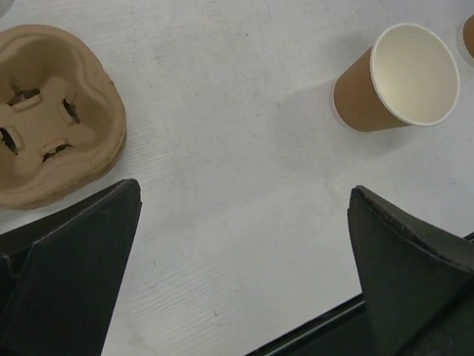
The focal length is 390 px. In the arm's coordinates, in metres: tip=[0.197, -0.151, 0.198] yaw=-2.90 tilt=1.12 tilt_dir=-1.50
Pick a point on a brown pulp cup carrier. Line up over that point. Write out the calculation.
Brown pulp cup carrier: pixel (36, 122)
Spot straight below the gripper: (179, 209)
Error right in the picture ≈ -0.109 m
Error up in the picture ≈ 0.058 m
Picture right, in the arm's axes = (cos(yaw), sin(yaw)) = (cos(-2.90), sin(-2.90)) = (-0.971, -0.239)
Picture up, in the arm's axes = (-sin(yaw), cos(yaw)) = (0.239, -0.971)
Move = error right * picture right + error up * picture up = -0.109 * (-0.971, -0.239) + 0.058 * (0.239, -0.971) = (0.120, -0.030) m
Target = tip + move = (0.197, -0.151) + (0.120, -0.030) = (0.317, -0.181) m
Distance to move = sqrt(0.120^2 + (-0.030)^2) = 0.124 m
Lined up before the move (within 0.02 m)? 0.124 >= 0.02, so no
